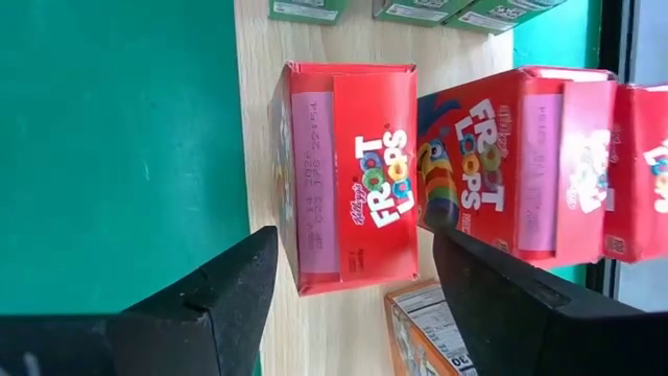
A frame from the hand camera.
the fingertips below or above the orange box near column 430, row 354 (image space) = above
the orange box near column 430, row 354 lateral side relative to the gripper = right
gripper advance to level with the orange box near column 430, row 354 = 4 cm
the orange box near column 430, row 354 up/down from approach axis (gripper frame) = down by 9 cm
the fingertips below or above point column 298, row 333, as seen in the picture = above
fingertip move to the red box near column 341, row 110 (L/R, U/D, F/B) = left by 1 cm, up by 4 cm, forward by 1 cm
